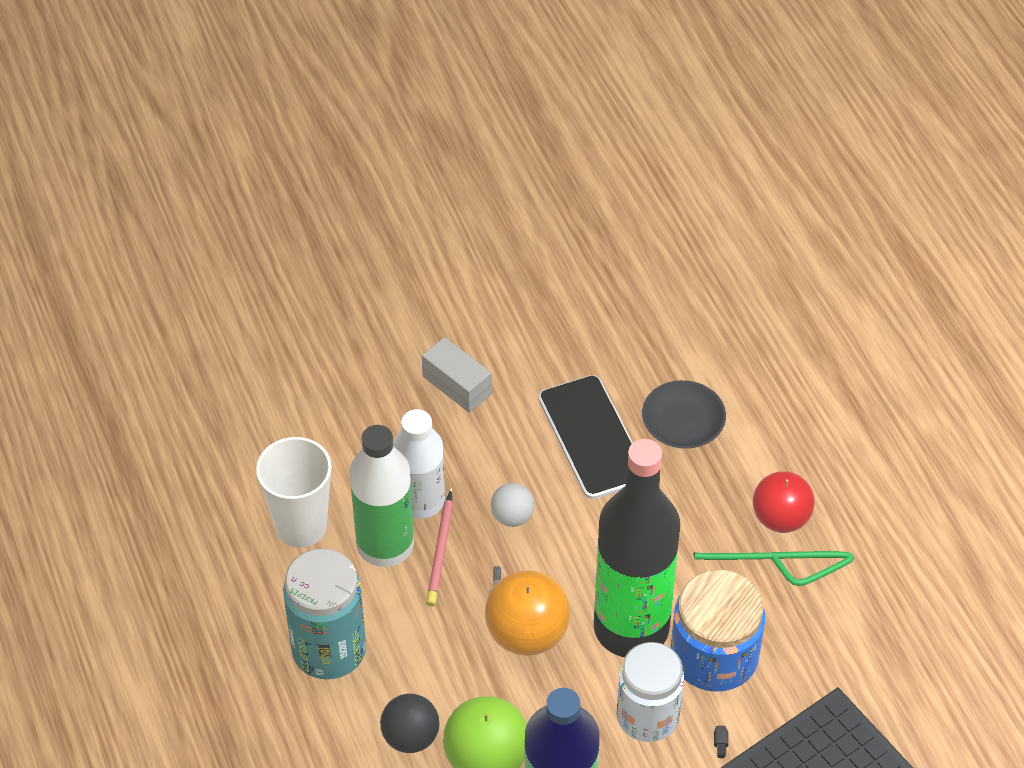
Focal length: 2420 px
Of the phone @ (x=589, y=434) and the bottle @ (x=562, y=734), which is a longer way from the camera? the phone
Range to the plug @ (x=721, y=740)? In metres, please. 2.32 m
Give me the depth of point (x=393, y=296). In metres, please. 2.66 m
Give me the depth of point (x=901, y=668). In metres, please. 2.38 m
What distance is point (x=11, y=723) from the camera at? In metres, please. 2.34 m
